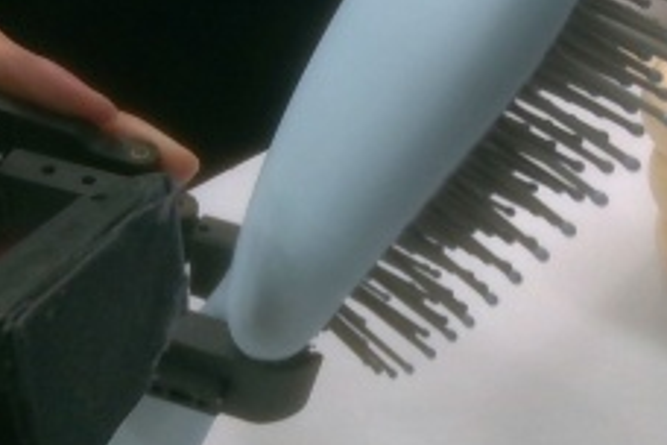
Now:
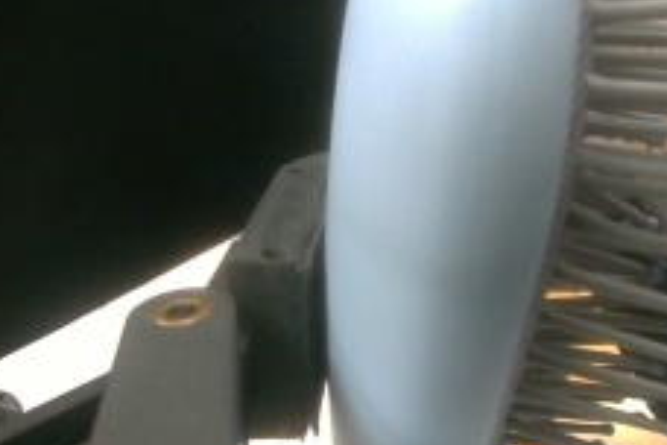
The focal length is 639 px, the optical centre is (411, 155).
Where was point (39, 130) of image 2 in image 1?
[155, 55]
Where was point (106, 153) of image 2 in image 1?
[217, 77]
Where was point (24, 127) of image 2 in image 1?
[142, 53]
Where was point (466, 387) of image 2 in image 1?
moved
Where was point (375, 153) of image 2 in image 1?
moved
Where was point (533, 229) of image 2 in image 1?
moved
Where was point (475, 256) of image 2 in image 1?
moved
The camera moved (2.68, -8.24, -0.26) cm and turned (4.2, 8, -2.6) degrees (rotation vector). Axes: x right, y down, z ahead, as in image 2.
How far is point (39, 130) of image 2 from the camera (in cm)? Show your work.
Match in image 1: (155, 55)
Lens distortion: small
With the camera's turn undone = (155, 55) rotated by (-4.2, -8, 2.6) degrees = (52, 83)
Parallax in y = 83 − 130 = -47 px
Pixels from centre = 83 − 155 = -72 px
Depth = (focal length × move down − pixels from centre × move ahead) ÷ parallax = (639 × (-8.24) − (-72) × (-0.26)) ÷ (-47) = (-5265.36 − 18.72) ÷ (-47) = -5284.08 ÷ (-47) = 112.4 cm
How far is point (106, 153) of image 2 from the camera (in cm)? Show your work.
Match in image 1: (217, 77)
Lens distortion: small
With the camera's turn undone = (217, 77) rotated by (-4.2, -8, 2.6) degrees = (119, 110)
Parallax in y = 110 − 153 = -43 px
Pixels from centre = 110 − 155 = -45 px
Depth = (focal length × move down − pixels from centre × move ahead) ÷ parallax = (639 × (-8.24) − (-45) × (-0.26)) ÷ (-43) = (-5265.36 − 11.7) ÷ (-43) = -5277.06 ÷ (-43) = 122.7 cm
